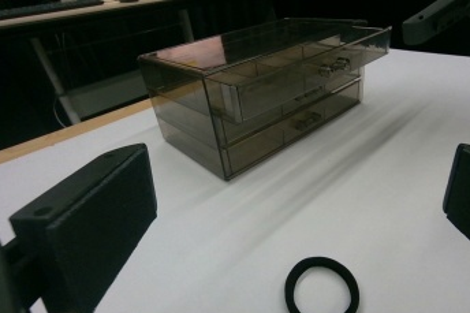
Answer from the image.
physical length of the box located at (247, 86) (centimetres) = 26.3
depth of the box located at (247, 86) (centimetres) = 26.4
